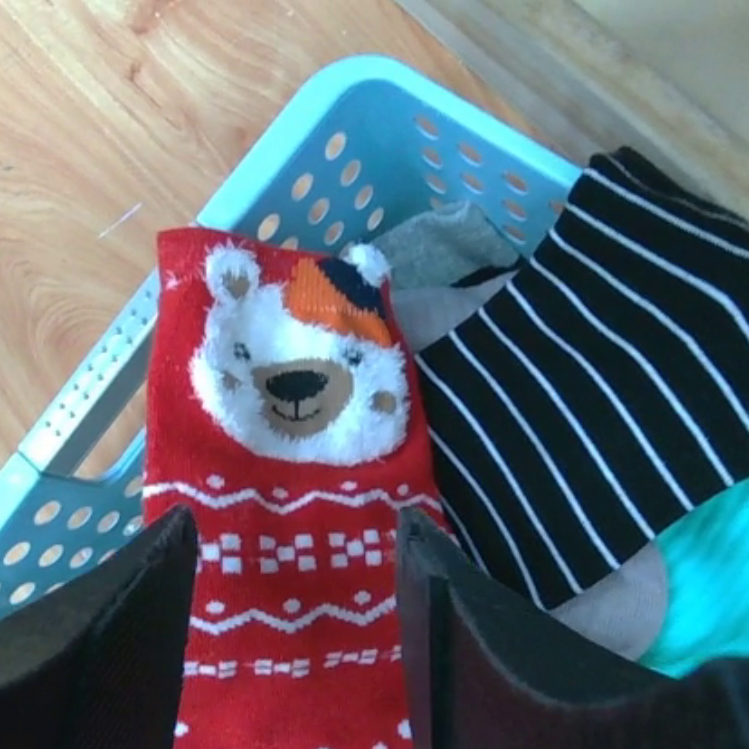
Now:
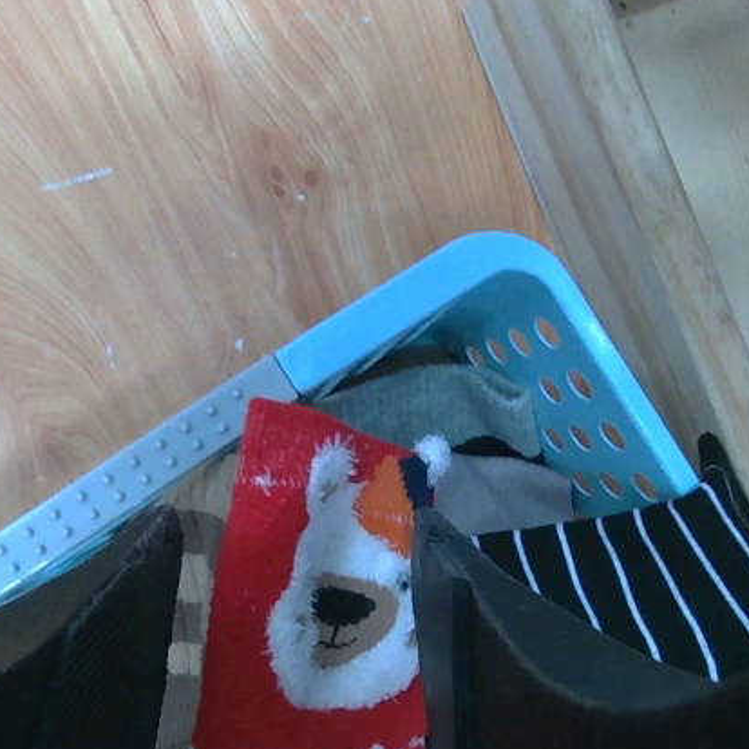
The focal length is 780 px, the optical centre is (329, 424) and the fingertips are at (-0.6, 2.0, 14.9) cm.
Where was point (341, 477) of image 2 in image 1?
[244, 272]
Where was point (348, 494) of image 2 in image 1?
[272, 294]
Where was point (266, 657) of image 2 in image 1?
[197, 401]
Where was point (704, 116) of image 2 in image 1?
out of view
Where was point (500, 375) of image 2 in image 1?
[444, 202]
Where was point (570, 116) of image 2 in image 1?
out of view
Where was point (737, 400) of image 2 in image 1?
[667, 122]
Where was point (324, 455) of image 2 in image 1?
[216, 254]
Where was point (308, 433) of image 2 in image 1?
[199, 242]
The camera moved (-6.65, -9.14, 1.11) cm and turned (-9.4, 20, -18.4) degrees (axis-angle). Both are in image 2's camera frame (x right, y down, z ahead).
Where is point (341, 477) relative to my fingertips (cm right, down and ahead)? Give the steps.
Match in image 1: (244, 272)
Lens distortion: small
Corrected for the turn = (244, 272) rotated by (9.4, -20, 18.4) degrees = (23, 42)
Shift in y = 42 - 477 = -435 px
Pixels from centre = 42 - 424 = -382 px
Depth = (focal length * move down - pixels from centre * move ahead) / shift = (780 * (-9.14) - (-382) * 1.11) / (-435) = (-7129.2 - (-424.02)) / (-435) = -6705.18 / (-435) = 15.4 cm
Right of the camera = (x - centre x) * depth / focal length = (341 - 329) * 15.4 / 780 = 0.2 cm
Down from the camera = (y - centre y) * depth / focal length = (477 - 424) * 15.4 / 780 = 1.0 cm
Offset = (right, down, depth) - fingertips = (0.2, 1.0, 15.4) - (-0.6, 2.0, 14.9) = (0.8, -1.0, 0.5) cm
Between the fingers? maybe
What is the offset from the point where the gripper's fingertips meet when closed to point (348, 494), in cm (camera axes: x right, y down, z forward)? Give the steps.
Match in image 1: (272, 294)
Lens distortion: small
Corrected for the turn = (272, 294) rotated by (9.4, -20, 18.4) degrees = (48, 81)
Shift in y = 81 - 494 = -413 px
Pixels from centre = 81 - 424 = -343 px
Depth = (focal length * move down - pixels from centre * move ahead) / shift = (780 * (-9.14) - (-343) * 1.11) / (-413) = (-7129.2 - (-380.73)) / (-413) = -6748.47 / (-413) = 16.3 cm
Right of the camera = (x - centre x) * depth / focal length = (348 - 329) * 16.3 / 780 = 0.4 cm
Down from the camera = (y - centre y) * depth / focal length = (494 - 424) * 16.3 / 780 = 1.5 cm
Offset = (right, down, depth) - fingertips = (0.4, 1.5, 16.3) - (-0.6, 2.0, 14.9) = (1.0, -0.5, 1.4) cm
Between the fingers? maybe
